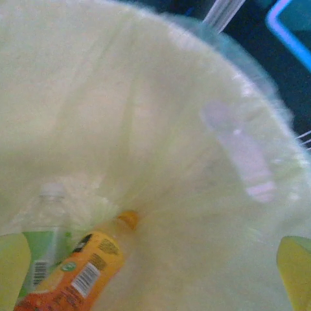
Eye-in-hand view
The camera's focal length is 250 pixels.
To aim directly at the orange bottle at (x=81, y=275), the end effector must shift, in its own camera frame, down.
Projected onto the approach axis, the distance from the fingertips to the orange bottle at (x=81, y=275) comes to 0.110 m.
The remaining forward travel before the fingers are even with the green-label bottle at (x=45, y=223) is 0.204 m.
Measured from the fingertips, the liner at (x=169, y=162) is 0.184 m away.
